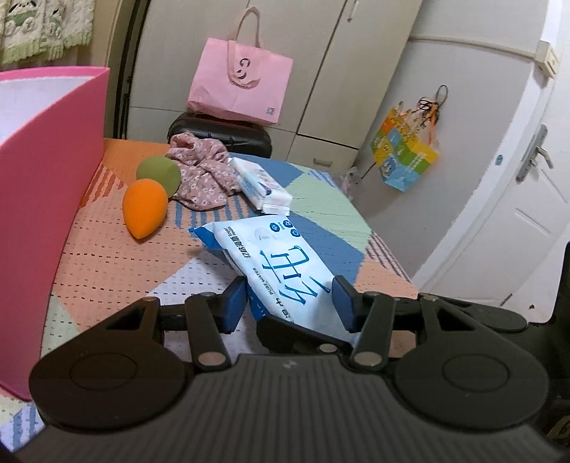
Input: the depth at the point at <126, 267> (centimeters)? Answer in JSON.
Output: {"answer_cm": 16.8}
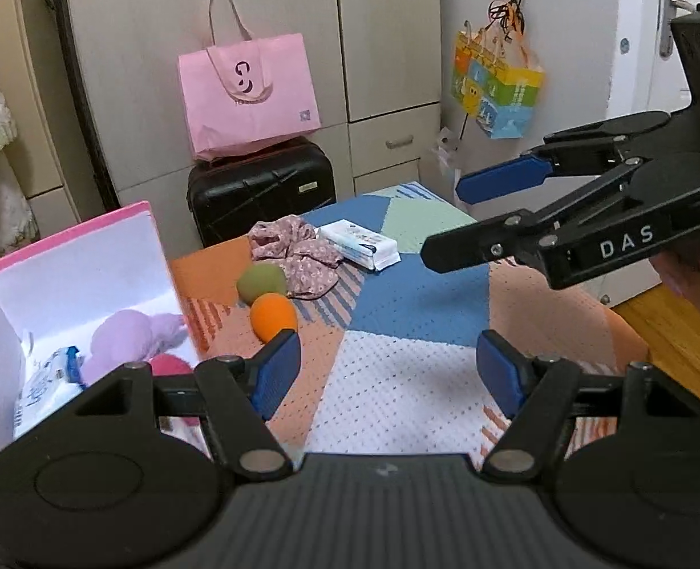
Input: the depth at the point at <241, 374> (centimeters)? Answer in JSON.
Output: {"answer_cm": 11.4}
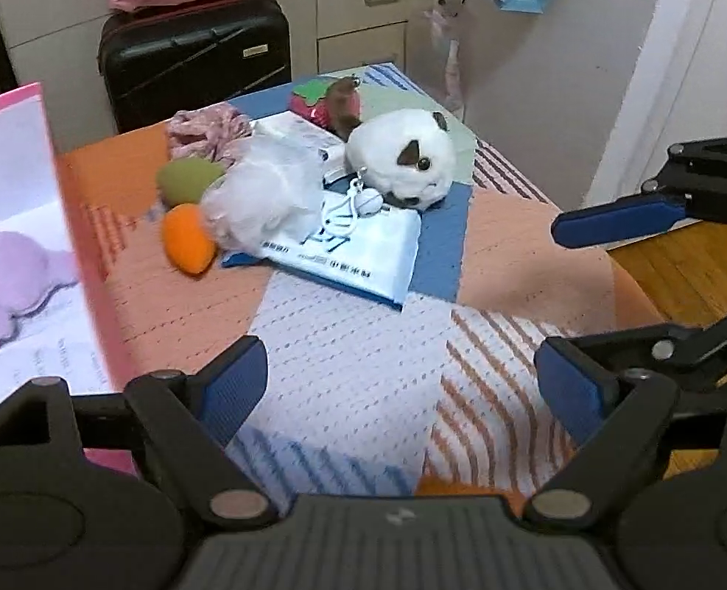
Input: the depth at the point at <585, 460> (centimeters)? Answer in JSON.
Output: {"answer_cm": 7.1}
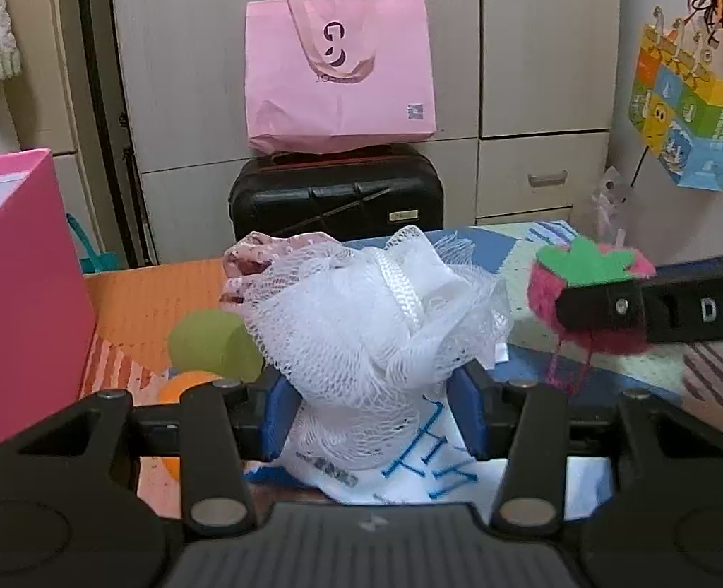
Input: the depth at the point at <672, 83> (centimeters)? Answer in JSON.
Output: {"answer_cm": 71.8}
